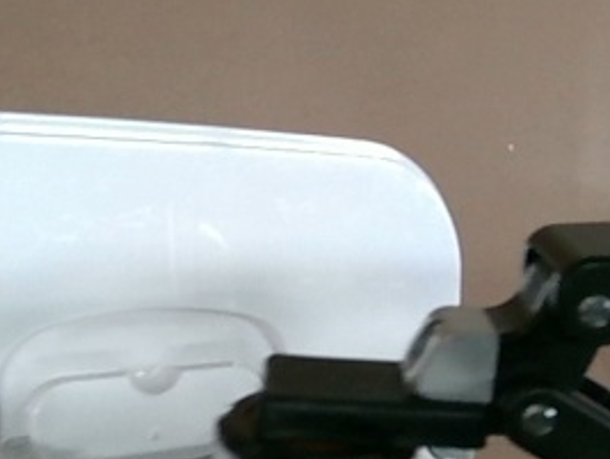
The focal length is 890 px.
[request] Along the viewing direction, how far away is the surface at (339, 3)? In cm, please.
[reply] 57.3 cm
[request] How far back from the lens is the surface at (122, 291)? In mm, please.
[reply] 332 mm
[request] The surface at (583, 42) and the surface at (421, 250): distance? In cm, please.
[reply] 36.5 cm
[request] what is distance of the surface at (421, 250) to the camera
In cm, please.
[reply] 41.5 cm
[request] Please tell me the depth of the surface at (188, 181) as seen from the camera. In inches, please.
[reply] 13.7 in
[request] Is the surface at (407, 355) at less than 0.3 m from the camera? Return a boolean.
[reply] true
